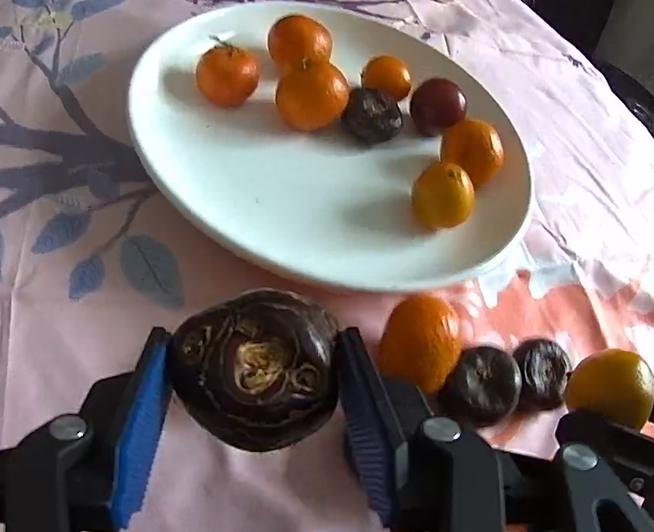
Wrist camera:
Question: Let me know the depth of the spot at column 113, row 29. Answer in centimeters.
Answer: 31.4 cm

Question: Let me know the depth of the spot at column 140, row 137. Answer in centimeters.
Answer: 21.6 cm

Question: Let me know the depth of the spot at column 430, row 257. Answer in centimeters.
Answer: 25.7 cm

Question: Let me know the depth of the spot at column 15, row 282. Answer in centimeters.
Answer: 19.4 cm

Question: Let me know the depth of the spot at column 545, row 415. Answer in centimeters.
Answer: 23.0 cm

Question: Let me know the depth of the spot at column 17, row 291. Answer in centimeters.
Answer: 19.2 cm

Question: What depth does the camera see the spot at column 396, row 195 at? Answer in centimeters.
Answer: 28.0 cm

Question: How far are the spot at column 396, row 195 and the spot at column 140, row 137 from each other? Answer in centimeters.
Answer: 14.9 cm

